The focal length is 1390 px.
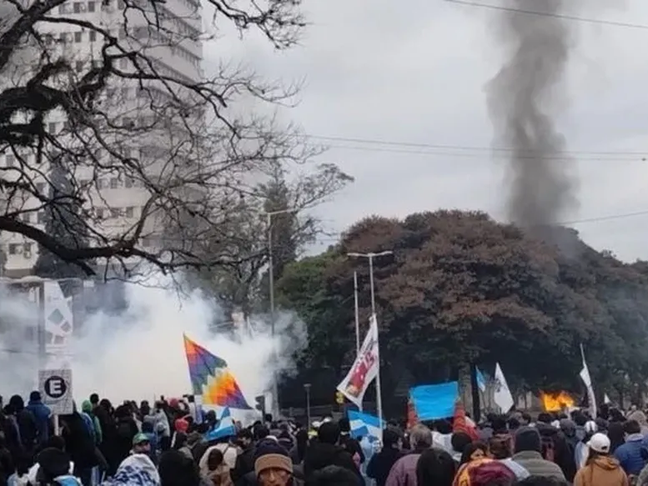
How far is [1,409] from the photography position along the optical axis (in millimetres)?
18327

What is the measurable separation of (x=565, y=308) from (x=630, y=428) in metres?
40.8

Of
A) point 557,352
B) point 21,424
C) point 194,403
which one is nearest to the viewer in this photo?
point 21,424

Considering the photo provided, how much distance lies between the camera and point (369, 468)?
1409 cm

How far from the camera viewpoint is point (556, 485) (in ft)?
20.8

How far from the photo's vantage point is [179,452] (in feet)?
26.9

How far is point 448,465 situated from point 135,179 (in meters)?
6.21

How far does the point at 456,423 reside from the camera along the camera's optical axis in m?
17.2

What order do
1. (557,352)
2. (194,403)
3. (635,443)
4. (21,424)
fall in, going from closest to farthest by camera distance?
1. (635,443)
2. (21,424)
3. (194,403)
4. (557,352)

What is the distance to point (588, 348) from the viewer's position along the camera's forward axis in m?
56.3

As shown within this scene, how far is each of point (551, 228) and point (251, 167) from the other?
50519 mm

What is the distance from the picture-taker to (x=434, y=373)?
175ft

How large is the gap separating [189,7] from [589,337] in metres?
39.5

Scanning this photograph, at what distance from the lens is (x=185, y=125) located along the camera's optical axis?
15277 millimetres

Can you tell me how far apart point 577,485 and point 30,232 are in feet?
22.1

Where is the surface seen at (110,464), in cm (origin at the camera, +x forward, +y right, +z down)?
(1842, -282, 293)

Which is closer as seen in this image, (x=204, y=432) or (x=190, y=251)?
(x=190, y=251)

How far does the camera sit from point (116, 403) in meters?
55.6

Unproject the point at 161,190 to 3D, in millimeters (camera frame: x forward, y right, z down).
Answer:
(14092, -1643, -531)

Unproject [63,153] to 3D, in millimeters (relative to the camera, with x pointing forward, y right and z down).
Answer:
(14795, -2756, -945)

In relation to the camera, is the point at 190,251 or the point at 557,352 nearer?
the point at 190,251

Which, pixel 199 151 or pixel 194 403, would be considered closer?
pixel 199 151

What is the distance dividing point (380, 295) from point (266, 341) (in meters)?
4.68
